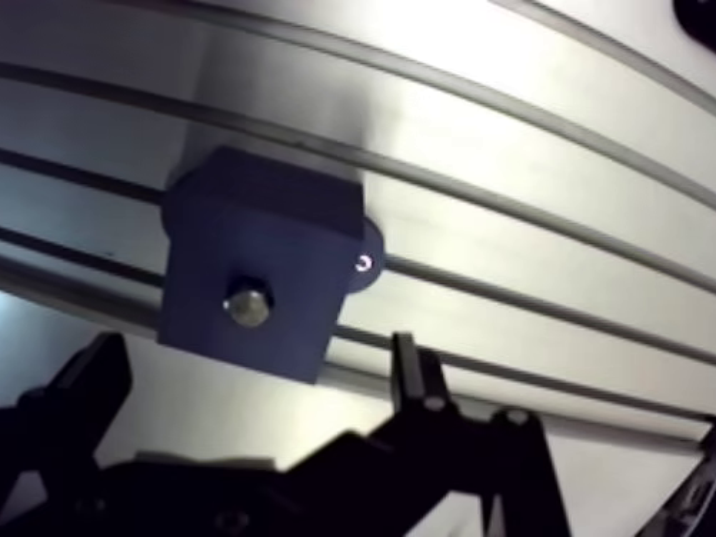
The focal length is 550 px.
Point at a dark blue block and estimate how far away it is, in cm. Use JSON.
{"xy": [262, 214], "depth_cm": 20.5}
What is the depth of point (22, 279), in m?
0.295
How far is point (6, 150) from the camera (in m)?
0.261
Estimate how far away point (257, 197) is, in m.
0.215
